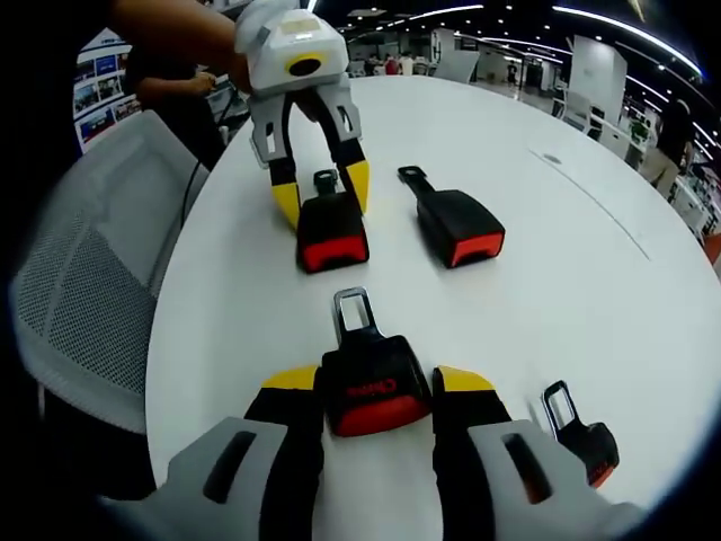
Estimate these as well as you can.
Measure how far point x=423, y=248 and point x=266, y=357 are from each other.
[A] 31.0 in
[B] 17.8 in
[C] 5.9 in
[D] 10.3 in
C
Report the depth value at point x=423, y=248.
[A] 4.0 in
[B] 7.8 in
B
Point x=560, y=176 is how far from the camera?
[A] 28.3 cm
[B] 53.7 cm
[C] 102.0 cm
A
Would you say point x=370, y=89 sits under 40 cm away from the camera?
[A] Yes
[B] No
B
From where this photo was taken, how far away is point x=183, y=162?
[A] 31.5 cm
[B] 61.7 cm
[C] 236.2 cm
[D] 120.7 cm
A
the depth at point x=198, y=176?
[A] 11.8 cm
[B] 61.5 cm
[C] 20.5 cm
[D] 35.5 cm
D
